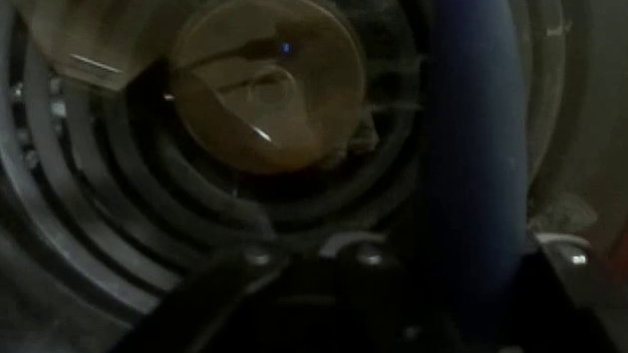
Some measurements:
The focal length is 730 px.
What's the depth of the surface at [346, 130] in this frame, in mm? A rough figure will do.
238

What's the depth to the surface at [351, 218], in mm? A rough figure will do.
252

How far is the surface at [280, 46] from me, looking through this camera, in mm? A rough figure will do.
226

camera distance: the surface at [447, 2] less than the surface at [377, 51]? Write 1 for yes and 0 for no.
1

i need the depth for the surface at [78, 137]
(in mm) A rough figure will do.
232

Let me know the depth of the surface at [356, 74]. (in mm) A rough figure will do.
232

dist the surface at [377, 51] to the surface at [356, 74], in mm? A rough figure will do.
10

